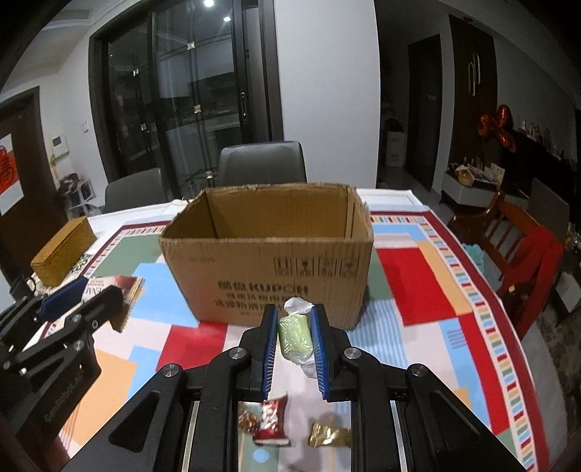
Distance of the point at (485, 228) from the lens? About 590 mm.
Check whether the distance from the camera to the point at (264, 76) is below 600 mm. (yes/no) No.
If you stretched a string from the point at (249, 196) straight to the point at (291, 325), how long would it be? About 258 mm.
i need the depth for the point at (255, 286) About 238 mm.
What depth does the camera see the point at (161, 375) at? About 61 mm.
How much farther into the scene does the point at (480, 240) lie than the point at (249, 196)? About 274 mm.
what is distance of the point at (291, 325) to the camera About 112 mm.
